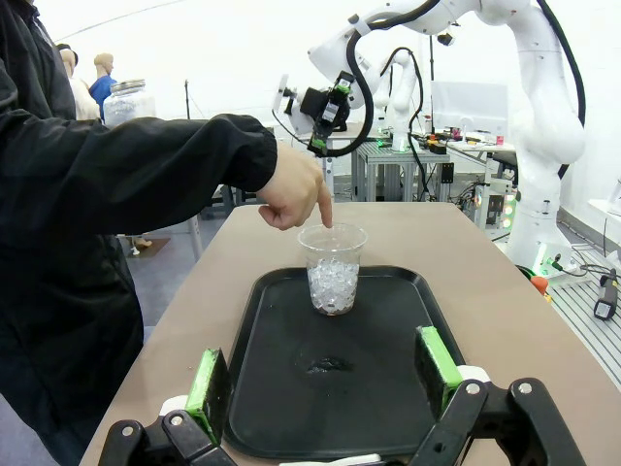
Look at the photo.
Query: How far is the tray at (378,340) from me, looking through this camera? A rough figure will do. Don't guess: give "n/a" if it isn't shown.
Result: 42cm
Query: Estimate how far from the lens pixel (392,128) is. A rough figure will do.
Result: 247cm
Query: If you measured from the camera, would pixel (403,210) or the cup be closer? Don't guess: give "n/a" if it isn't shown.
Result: the cup
